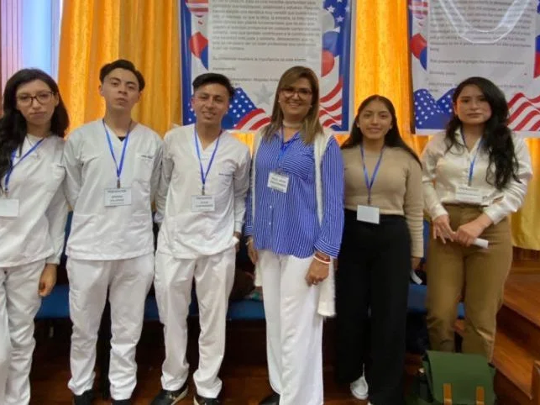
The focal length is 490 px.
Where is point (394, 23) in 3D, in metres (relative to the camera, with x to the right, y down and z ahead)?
(0.83, -1.20, 3.30)

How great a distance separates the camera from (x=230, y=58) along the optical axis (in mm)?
3119

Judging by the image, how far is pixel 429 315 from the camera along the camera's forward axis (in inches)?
94.9

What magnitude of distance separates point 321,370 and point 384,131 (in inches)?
44.9

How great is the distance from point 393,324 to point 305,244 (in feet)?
1.99

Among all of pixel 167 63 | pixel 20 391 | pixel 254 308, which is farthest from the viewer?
pixel 167 63

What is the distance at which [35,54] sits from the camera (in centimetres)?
303

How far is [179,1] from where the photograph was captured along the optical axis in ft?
10.00

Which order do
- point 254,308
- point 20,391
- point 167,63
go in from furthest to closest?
point 167,63, point 254,308, point 20,391

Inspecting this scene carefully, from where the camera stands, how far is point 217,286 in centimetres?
228

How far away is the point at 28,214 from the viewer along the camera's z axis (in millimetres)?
2011

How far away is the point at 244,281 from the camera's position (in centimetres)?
272

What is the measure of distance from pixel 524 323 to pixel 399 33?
1986mm

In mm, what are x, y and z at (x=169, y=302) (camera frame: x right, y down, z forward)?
(-474, 472, 2268)

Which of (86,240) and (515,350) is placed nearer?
(86,240)

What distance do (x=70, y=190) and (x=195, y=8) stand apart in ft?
5.04

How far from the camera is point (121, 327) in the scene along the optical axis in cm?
227

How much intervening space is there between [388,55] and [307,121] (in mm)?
1460

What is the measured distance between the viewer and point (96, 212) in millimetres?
2150

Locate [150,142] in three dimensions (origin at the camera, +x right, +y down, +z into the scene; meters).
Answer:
(-0.56, -0.28, 2.26)

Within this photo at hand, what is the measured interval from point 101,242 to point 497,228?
1814mm

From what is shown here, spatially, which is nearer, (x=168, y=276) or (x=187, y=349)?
(x=168, y=276)

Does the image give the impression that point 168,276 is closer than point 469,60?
Yes
